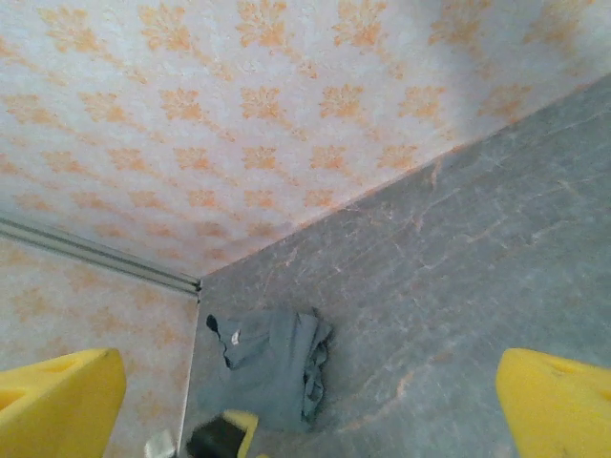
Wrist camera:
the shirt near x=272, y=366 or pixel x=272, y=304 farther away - pixel x=272, y=304
